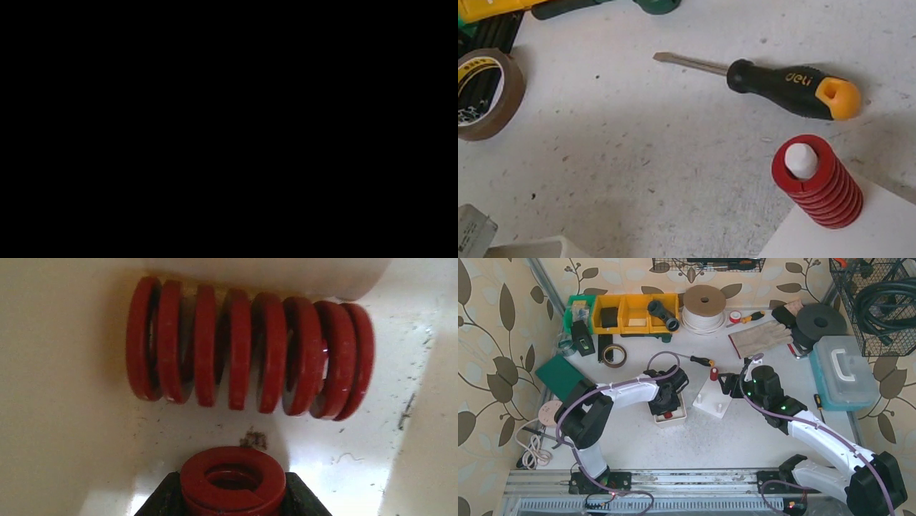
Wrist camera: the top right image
Q: how far away is the tape roll at x=478, y=93 from the camera in this shot
Reply in plain English.
A: The tape roll at x=478, y=93 sits about 52.7 centimetres away.
Q: For this image, determine the depth of the narrow red spring at x=815, y=182. Reply in plain English.
A: Estimated at 21.7 centimetres.
Q: Planning a pinch grasp on the narrow red spring at x=815, y=182: how wide is it? Reply in plain English.
A: I'd say 2.8 centimetres.
